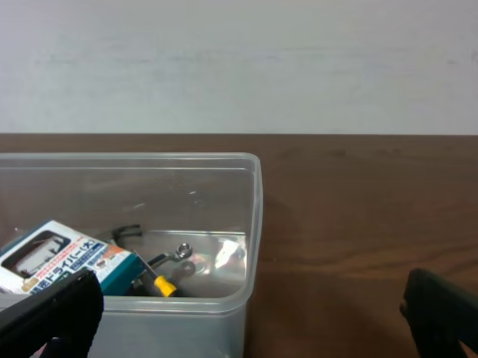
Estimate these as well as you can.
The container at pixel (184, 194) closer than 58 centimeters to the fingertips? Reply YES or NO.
YES.
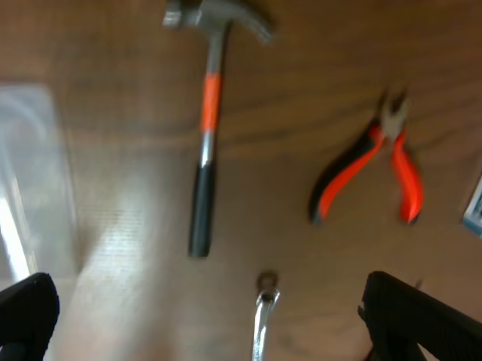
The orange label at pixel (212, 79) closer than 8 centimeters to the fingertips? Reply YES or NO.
NO.
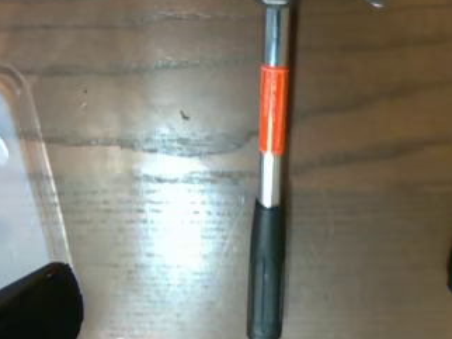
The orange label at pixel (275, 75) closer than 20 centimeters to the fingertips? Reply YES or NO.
YES.
